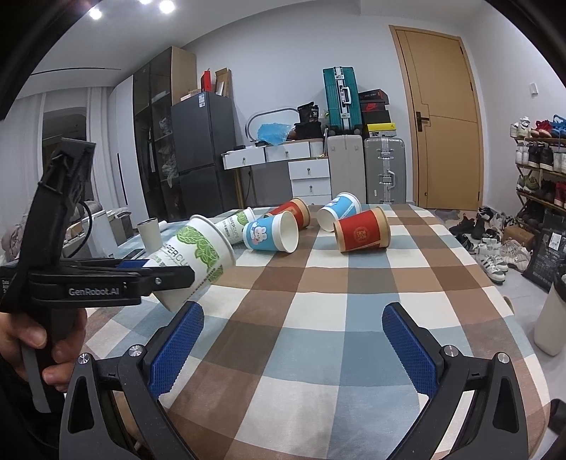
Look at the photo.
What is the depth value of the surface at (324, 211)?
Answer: I'd estimate 44.5 centimetres.
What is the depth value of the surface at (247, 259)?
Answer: I'd estimate 38.1 centimetres.
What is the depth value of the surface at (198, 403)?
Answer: I'd estimate 13.2 centimetres.
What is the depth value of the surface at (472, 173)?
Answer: I'd estimate 174.3 centimetres.
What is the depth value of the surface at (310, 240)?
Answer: I'd estimate 43.4 centimetres.
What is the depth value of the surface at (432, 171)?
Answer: I'd estimate 190.6 centimetres.
